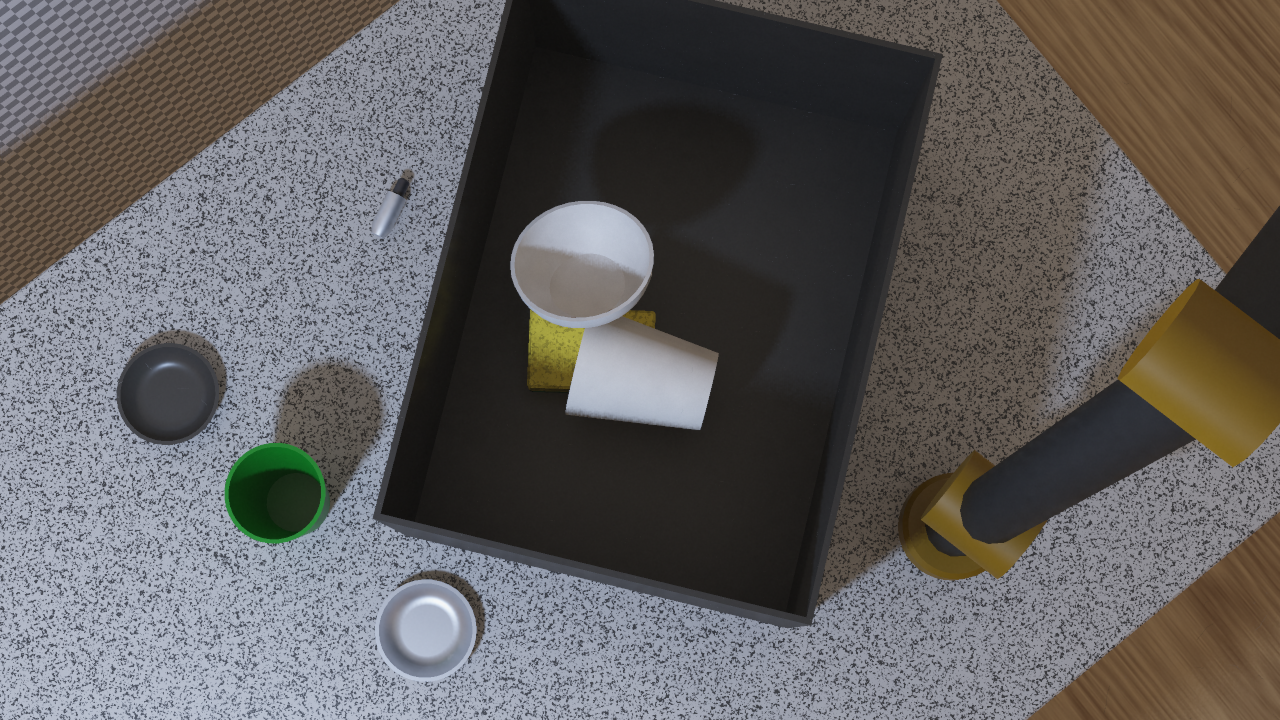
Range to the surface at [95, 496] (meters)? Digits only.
1.68
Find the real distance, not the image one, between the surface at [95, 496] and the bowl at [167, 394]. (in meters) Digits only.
0.09
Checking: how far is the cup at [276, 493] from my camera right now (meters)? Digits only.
1.68
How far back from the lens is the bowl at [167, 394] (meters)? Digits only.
1.69
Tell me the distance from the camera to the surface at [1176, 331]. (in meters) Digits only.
1.00
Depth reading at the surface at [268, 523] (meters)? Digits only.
1.66
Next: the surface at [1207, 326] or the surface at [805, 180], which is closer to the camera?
surface at [1207, 326]
